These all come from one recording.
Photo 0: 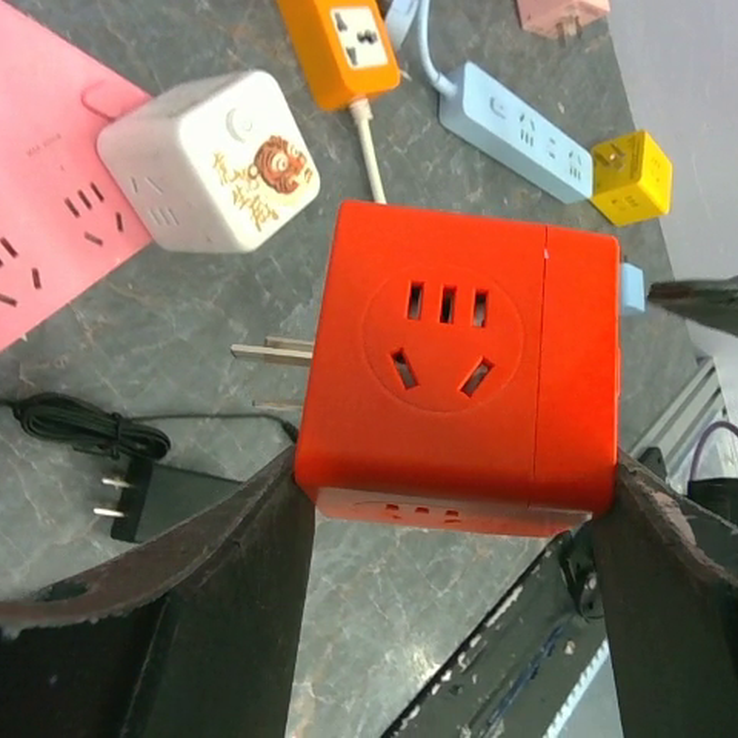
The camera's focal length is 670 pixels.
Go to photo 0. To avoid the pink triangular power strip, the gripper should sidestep right.
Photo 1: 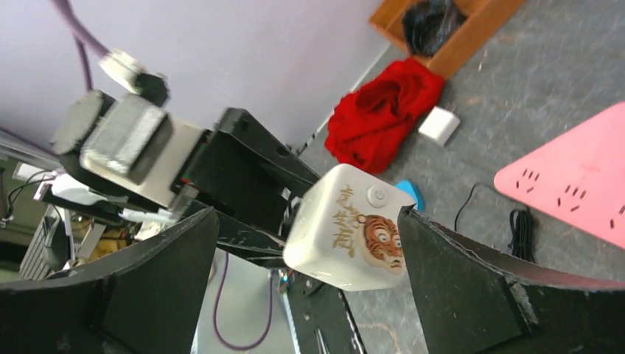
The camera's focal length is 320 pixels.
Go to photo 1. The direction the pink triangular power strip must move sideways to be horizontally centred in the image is left.
